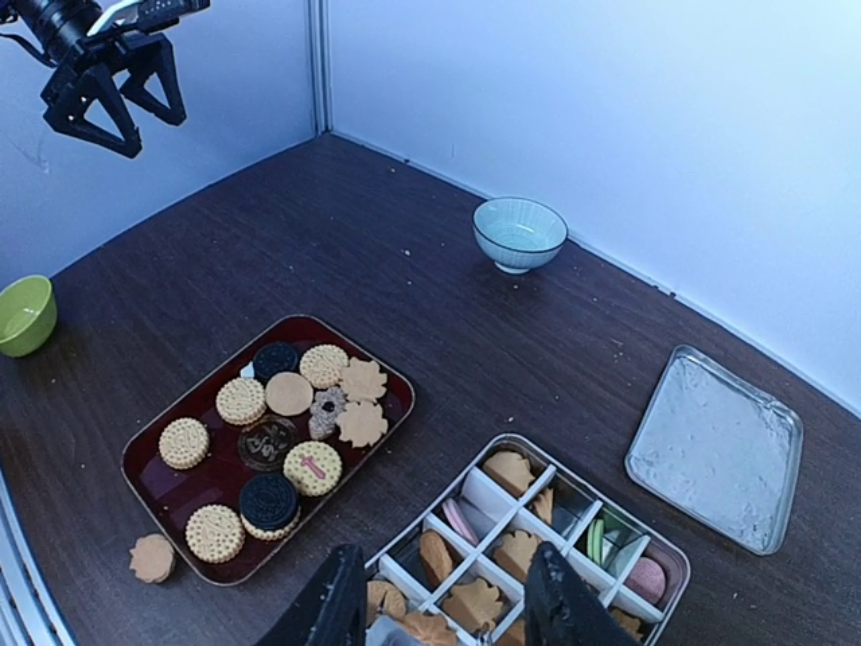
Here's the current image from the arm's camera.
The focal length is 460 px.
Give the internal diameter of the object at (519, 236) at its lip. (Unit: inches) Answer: 4
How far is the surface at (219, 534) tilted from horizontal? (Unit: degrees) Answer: 1
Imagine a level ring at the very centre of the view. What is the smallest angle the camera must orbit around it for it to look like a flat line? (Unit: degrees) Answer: 47
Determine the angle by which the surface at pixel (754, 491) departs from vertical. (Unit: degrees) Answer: 90
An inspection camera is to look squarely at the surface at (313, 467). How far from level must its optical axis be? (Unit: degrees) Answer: 87
